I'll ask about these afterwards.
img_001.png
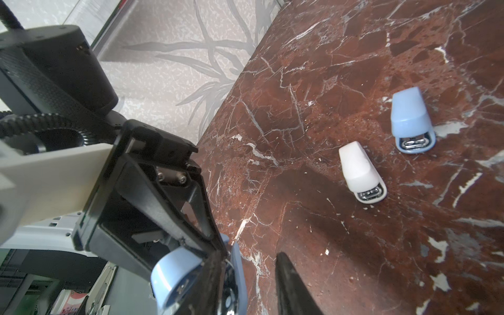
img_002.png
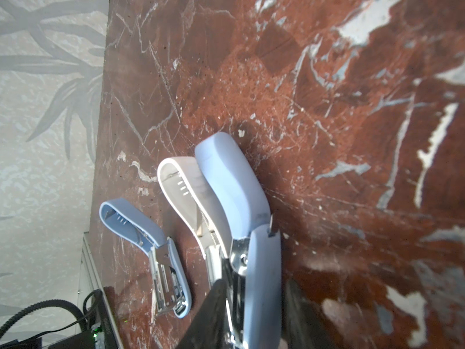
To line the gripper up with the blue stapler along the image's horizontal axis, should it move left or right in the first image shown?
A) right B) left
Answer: A
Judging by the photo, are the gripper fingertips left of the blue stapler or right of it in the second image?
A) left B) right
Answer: B
